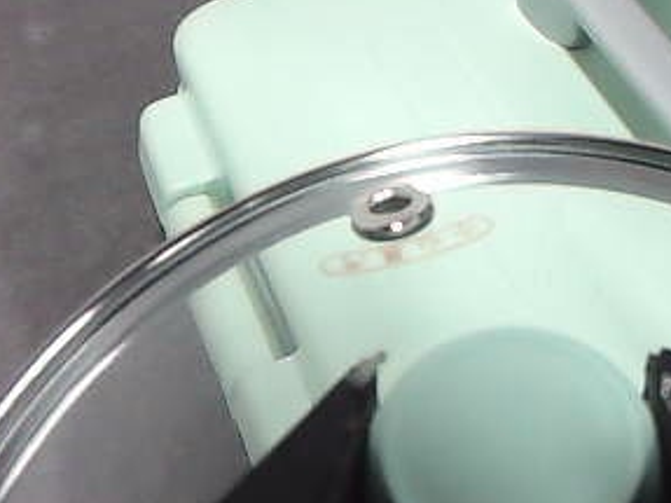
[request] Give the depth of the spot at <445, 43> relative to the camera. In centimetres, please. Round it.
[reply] 41
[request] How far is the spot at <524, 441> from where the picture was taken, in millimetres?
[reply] 104
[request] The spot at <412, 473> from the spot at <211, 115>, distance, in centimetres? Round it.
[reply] 31
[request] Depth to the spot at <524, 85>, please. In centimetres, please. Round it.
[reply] 39
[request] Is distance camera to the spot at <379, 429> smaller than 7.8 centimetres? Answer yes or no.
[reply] no
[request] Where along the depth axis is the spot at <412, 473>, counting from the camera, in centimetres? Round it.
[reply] 10
